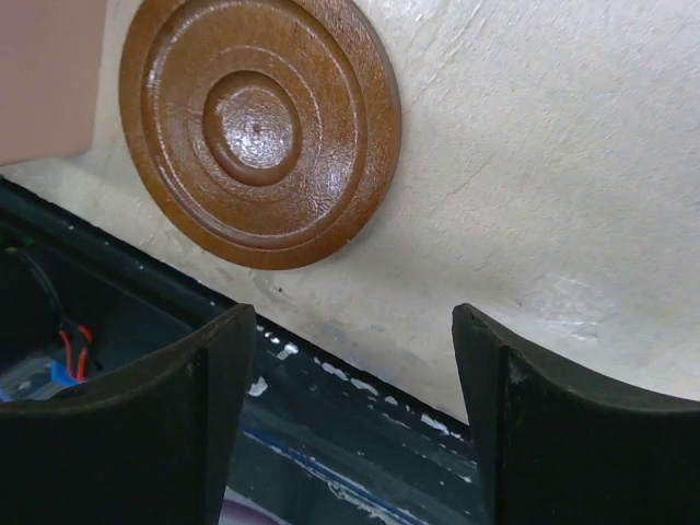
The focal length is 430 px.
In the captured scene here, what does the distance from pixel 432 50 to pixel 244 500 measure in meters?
0.243

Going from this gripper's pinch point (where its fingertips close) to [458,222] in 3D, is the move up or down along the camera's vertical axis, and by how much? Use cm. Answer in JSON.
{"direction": "up", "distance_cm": 3.3}

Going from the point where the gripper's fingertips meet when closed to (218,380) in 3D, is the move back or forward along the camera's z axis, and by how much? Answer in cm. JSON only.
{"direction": "back", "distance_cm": 4.0}

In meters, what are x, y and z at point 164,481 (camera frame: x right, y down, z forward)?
(-0.037, 0.041, 0.081)

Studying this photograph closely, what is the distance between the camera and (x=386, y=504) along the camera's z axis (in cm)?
21.6

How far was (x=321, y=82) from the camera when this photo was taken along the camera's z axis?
0.471ft

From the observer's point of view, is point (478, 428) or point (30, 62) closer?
point (478, 428)

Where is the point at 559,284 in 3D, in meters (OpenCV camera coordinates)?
(0.075, 0.006, 0.158)

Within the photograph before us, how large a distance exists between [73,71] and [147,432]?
0.513ft

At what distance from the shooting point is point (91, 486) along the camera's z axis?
2.43 inches

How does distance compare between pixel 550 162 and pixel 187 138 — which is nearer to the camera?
pixel 550 162

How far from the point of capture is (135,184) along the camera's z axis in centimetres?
19.1

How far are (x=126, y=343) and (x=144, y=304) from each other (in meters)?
0.031

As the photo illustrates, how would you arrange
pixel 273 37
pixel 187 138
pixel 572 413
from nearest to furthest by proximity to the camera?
1. pixel 572 413
2. pixel 273 37
3. pixel 187 138

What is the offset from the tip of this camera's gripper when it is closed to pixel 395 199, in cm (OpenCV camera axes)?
(1.6, -4.2, 1.3)

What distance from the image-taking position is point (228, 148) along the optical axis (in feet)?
0.539

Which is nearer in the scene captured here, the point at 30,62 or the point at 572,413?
the point at 572,413

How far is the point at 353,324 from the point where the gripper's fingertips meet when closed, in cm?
4.0

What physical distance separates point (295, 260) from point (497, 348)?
91 millimetres

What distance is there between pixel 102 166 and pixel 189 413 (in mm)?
149

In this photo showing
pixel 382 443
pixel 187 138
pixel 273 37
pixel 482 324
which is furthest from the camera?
pixel 382 443

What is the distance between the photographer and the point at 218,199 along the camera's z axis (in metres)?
0.171

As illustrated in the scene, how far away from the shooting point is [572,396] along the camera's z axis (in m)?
0.071

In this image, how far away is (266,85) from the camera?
5.95 inches

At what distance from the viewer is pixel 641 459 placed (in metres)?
0.054

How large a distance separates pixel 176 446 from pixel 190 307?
0.127 m

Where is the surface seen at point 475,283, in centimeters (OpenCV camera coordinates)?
(4.6, 0.6, 16.7)
